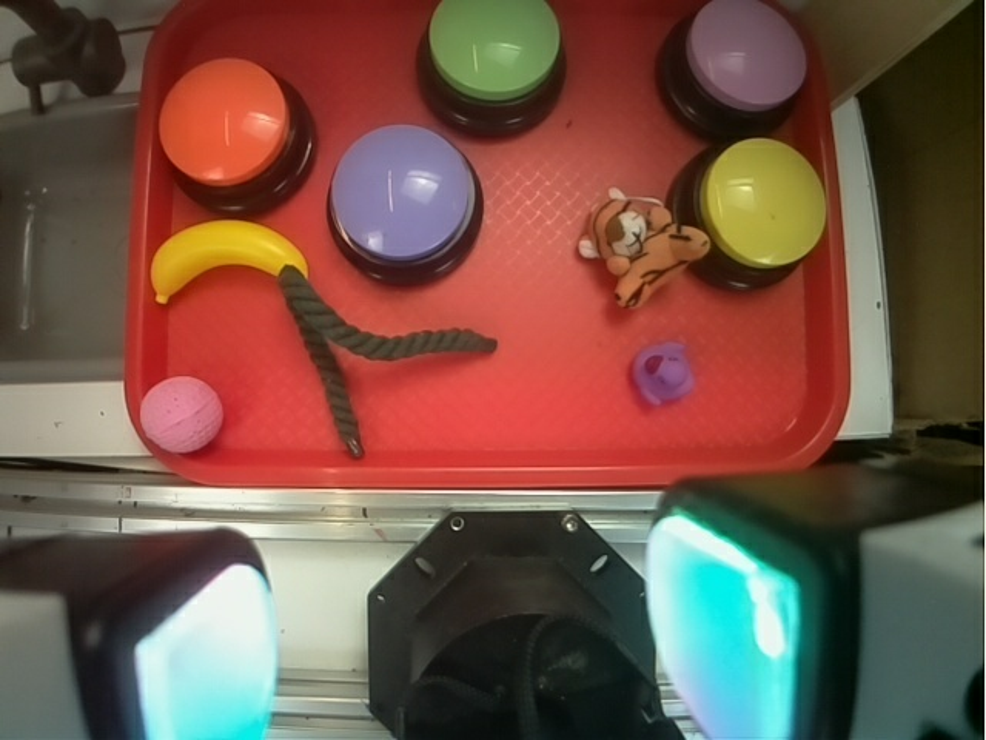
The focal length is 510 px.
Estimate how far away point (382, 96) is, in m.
0.300
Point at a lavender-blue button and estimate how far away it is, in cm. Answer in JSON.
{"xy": [404, 195], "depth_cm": 25.9}
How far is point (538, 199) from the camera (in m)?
0.297
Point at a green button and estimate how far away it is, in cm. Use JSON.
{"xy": [495, 47], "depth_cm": 26.9}
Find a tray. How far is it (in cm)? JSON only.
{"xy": [510, 430], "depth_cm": 29.1}
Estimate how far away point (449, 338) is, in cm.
26.8
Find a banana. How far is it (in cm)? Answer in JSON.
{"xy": [225, 250], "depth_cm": 27.5}
